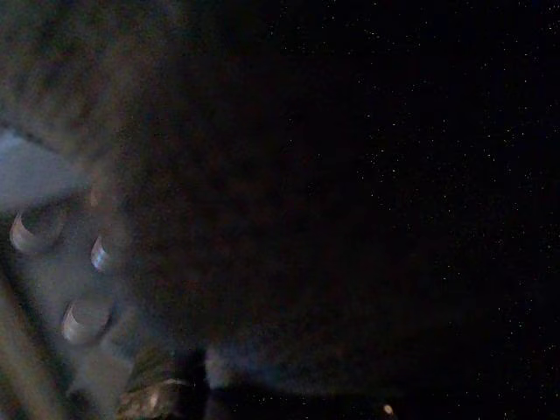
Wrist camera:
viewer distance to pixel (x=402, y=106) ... 71 mm
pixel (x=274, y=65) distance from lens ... 74 mm
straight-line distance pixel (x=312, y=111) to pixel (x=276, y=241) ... 28 mm
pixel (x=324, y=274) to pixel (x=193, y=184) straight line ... 34 mm
